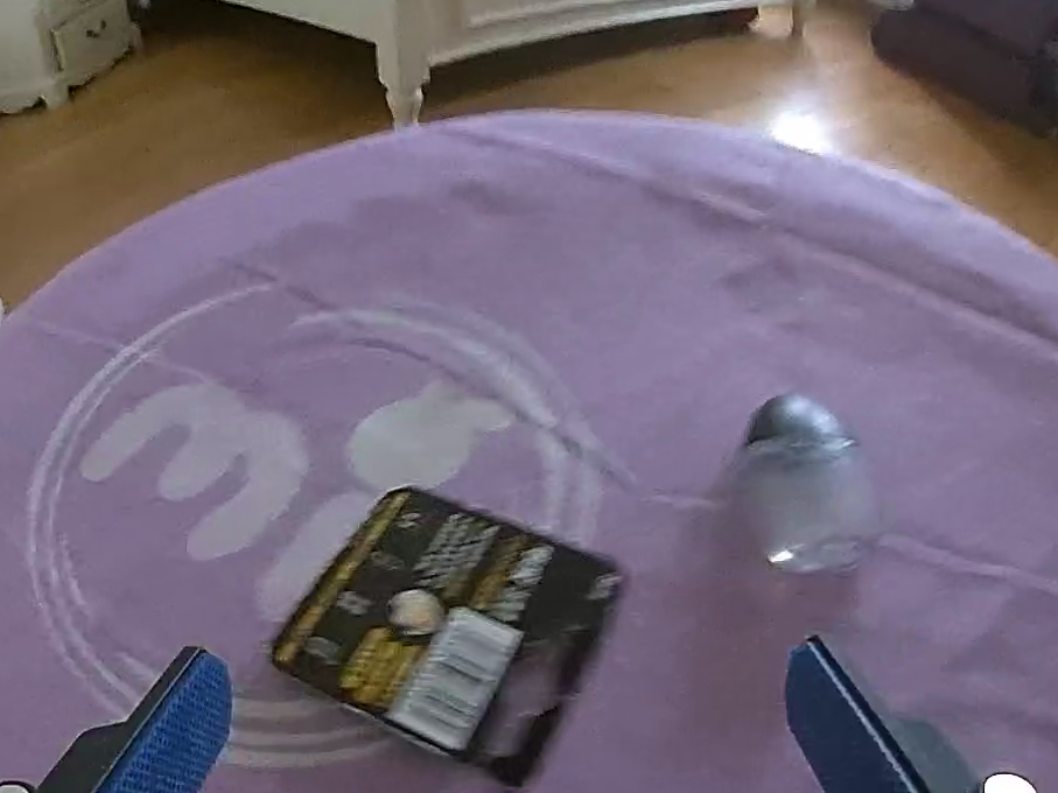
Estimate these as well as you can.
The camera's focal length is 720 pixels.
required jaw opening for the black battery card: 6.3 centimeters.
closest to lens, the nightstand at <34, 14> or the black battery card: The black battery card.
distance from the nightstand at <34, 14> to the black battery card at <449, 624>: 249.2 centimeters.
